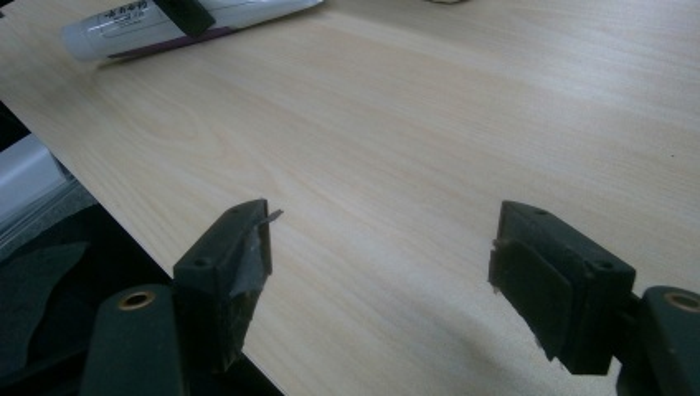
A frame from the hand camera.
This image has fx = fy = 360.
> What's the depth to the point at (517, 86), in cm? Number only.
19.5
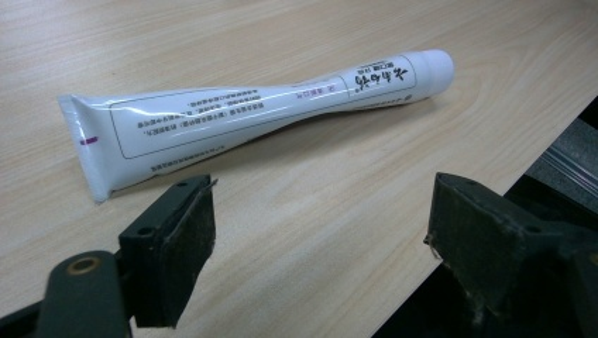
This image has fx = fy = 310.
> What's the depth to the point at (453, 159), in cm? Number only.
17.3
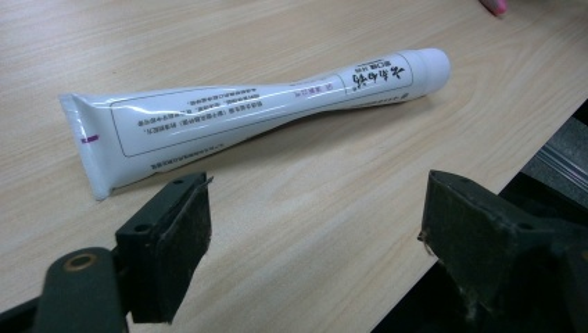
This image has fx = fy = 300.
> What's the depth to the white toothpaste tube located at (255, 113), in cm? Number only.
14.1
